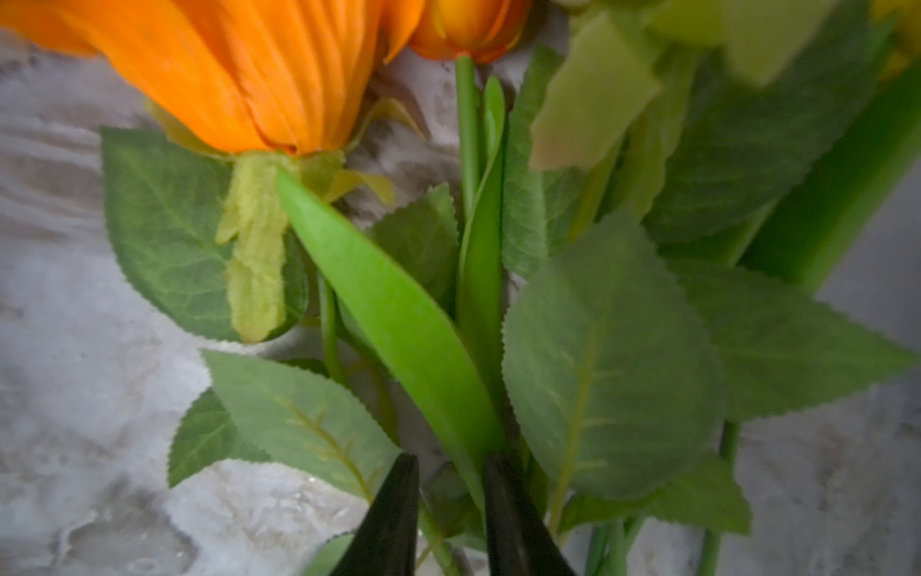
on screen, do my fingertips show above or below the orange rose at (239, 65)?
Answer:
below
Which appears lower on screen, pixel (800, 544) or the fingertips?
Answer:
pixel (800, 544)
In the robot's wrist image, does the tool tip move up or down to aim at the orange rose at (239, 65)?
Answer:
up
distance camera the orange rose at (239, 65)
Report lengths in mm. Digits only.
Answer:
58
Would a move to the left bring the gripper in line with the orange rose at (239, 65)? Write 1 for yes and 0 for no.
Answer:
1
